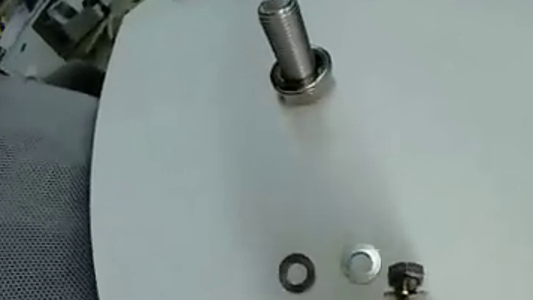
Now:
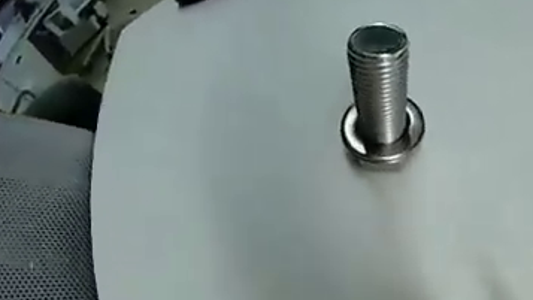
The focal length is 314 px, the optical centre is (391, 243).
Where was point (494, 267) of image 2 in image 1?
[399, 178]
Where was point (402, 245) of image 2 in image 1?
[326, 153]
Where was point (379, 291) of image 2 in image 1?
[301, 186]
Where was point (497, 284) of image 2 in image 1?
[399, 191]
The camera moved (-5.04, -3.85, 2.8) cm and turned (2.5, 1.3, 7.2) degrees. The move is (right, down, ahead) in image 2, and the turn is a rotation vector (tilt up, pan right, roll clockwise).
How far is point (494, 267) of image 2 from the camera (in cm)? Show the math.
Same point in image 1: (399, 178)
Lens distortion: small
With the camera's turn undone = (399, 178) rotated by (-2.5, -1.3, -7.2) degrees = (385, 192)
Disparity in x = 385 - 494 = -109 px
Pixels from centre = 385 - 391 = -6 px
Depth = (focal length * move right - pixels from centre * move ahead) / disparity = (314 * (-5.04) - (-6) * 2.8) / (-109) = (-1582.56 - (-16.8)) / (-109) = -1565.76 / (-109) = 14.4 cm
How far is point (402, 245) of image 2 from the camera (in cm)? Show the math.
Same point in image 1: (326, 153)
Lens distortion: small
With the camera's turn undone = (326, 153) rotated by (-2.5, -1.3, -7.2) degrees = (309, 176)
Disparity in x = 309 - 402 = -93 px
Pixels from centre = 309 - 391 = -82 px
Depth = (focal length * move right - pixels from centre * move ahead) / disparity = (314 * (-5.04) - (-82) * 2.8) / (-93) = (-1582.56 - (-229.6)) / (-93) = -1352.96 / (-93) = 14.5 cm
